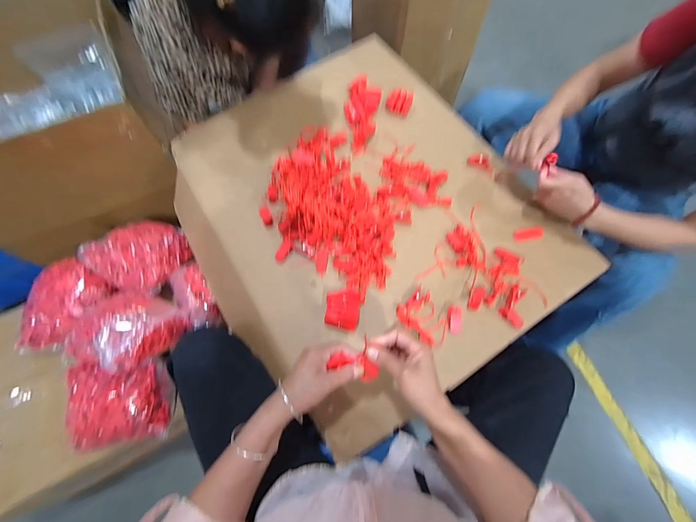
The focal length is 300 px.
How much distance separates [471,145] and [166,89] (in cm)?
74.2

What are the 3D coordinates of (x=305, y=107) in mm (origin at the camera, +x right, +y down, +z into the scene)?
(-108, -392, 778)

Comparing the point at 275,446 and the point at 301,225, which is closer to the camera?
the point at 275,446

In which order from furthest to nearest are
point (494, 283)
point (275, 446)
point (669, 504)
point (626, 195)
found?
point (669, 504), point (626, 195), point (494, 283), point (275, 446)

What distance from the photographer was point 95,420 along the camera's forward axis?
23.41 inches

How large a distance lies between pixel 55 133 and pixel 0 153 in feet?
0.346

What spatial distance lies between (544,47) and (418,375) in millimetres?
1574

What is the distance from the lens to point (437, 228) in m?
0.643

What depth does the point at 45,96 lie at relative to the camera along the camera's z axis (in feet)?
3.336

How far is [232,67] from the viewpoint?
0.701 m

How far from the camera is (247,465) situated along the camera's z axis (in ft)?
1.227

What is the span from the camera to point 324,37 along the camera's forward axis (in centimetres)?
153.8

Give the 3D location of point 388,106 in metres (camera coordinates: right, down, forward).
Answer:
(0.101, -0.383, 0.756)

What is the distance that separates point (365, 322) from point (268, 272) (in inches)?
8.59

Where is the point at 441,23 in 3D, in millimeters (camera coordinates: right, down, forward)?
(274, -697, 895)

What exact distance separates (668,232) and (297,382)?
673 mm

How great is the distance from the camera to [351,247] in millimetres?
615

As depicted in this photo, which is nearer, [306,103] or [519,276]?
[519,276]

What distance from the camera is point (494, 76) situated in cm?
148.9

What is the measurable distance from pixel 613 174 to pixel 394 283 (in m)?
0.615

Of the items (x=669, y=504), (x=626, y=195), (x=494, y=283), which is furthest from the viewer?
(x=669, y=504)

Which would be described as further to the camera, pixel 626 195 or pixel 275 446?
pixel 626 195

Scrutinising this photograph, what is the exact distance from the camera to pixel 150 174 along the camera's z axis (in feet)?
2.822
